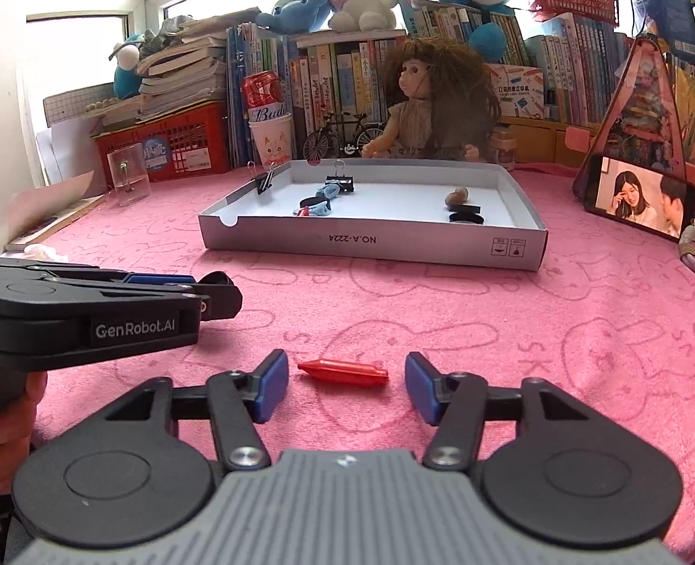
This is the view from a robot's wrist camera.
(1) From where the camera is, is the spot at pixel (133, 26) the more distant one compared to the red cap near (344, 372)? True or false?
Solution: true
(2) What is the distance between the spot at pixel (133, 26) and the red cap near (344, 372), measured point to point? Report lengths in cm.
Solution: approximately 111.2 centimetres
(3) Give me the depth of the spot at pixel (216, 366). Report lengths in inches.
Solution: approximately 7.2 inches
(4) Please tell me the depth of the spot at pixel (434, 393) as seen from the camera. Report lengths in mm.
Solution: approximately 92 millimetres
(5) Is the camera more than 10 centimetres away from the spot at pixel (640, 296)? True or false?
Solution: true
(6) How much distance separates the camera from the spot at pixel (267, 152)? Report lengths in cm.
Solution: approximately 56.9 centimetres
